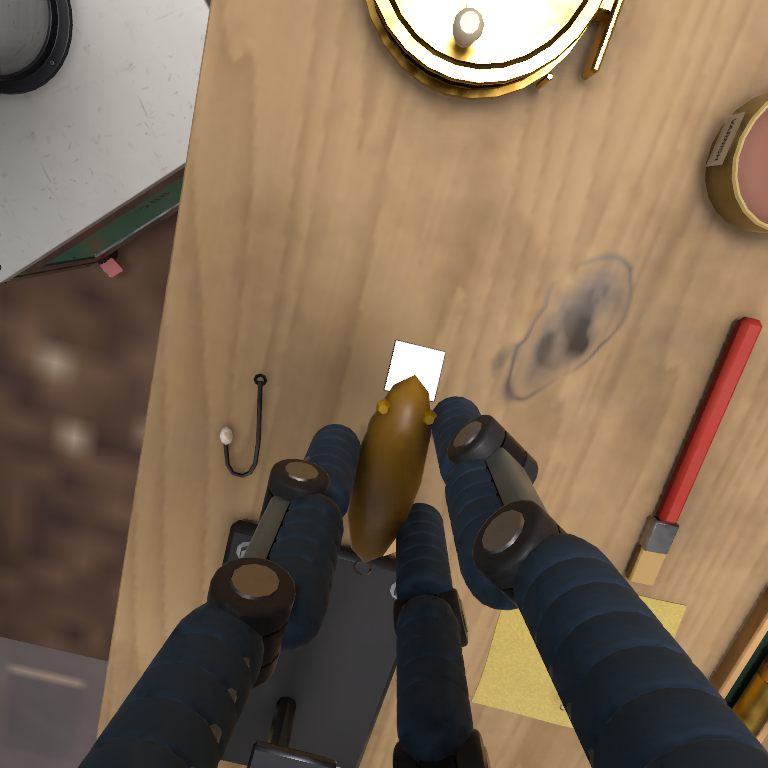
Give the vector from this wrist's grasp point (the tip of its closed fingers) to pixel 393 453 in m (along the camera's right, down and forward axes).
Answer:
(-0.003, -0.009, -0.004)

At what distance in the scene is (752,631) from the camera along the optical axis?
1.161 feet

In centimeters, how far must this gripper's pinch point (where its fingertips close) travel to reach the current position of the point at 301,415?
16.8

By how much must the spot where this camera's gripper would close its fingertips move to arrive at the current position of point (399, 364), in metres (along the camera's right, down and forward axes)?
(-0.001, -0.036, 0.000)

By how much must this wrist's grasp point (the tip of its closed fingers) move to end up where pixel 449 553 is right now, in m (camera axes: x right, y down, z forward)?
(0.036, 0.080, 0.186)

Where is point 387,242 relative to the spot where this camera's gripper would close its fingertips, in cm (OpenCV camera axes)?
(-0.4, -10.6, 12.6)

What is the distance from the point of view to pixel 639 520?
0.340 m

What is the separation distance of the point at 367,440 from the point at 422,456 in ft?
0.057

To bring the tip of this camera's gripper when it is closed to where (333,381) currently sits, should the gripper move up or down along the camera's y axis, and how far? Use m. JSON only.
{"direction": "up", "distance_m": 0.031}

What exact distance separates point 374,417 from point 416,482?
2.4 centimetres

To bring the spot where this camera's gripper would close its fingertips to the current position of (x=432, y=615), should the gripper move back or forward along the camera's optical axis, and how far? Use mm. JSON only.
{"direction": "back", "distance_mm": 32}

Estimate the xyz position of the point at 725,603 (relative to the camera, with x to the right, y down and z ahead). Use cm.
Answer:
(22.7, 14.6, 35.8)

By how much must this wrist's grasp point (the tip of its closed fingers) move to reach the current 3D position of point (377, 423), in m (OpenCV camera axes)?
(-0.008, -0.018, -0.003)

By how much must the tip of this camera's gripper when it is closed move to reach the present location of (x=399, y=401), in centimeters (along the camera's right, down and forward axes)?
(-0.2, -2.5, -0.5)

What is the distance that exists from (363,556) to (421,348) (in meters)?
0.071

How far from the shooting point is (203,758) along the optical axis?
0.069 meters

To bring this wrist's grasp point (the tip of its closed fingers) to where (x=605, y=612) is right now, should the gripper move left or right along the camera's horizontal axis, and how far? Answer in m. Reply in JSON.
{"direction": "right", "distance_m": 0.021}

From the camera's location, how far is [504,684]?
15.04 inches

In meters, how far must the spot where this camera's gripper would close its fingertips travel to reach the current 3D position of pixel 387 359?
0.153

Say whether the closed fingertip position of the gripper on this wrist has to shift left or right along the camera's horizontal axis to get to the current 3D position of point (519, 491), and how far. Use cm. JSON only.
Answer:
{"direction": "right", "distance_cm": 2.0}
